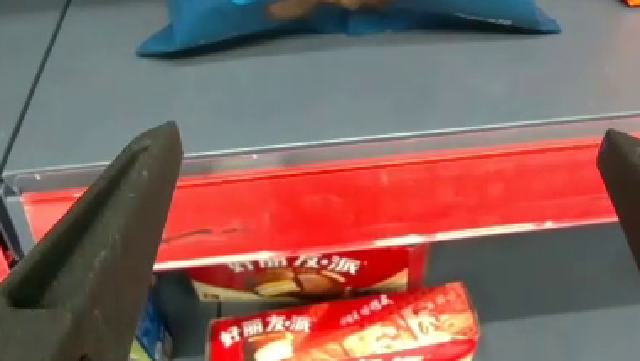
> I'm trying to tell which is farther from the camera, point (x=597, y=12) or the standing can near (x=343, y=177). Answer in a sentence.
I can't spot any standing can.
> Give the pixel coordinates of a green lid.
I don't see a green lid.
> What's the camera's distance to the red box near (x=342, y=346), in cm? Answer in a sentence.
The range from the camera to the red box near (x=342, y=346) is 47.8 cm.
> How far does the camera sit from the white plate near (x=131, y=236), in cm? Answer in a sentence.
This photo doesn't show any white plate.
